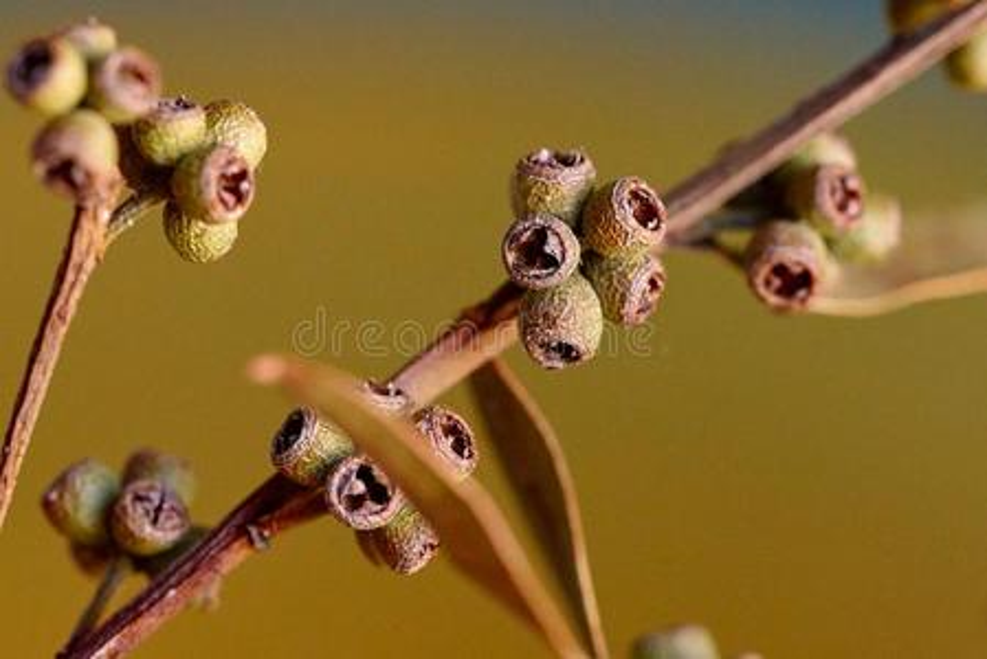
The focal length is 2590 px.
Operator: The dried seed pod at (561, 324) and the cluster of gumnut at (581, 253): distance?
Robot: 7 millimeters
Operator: depth from camera for the dried seed pod at (561, 324)
A. 81 millimeters
B. 169 millimeters
C. 353 millimeters
D. 738 millimeters
Robot: B
Operator: What's the camera's distance to the slender stem at (102, 596)?
A. 43 millimeters
B. 21 millimeters
C. 182 millimeters
D. 88 millimeters
Robot: C
Operator: closer to camera: the spot at (939, 220) or the cluster of gumnut at (581, 253)?
A. the spot at (939, 220)
B. the cluster of gumnut at (581, 253)
Robot: B
